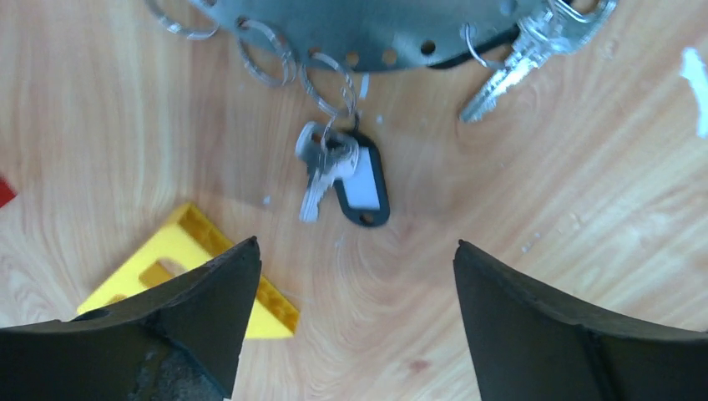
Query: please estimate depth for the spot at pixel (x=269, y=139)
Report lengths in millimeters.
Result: The z-distance from the camera to the spot at pixel (x=269, y=139) is 142 millimeters.
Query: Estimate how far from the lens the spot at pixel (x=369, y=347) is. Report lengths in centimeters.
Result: In camera coordinates, the spot at pixel (x=369, y=347) has a depth of 23.8 centimeters.
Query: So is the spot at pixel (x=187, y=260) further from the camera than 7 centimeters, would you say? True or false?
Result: true
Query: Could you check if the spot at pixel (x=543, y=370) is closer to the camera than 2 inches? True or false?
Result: false
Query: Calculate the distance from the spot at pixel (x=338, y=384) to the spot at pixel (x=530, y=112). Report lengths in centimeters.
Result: The real-world distance between the spot at pixel (x=338, y=384) and the spot at pixel (x=530, y=112) is approximately 24.5 centimeters.
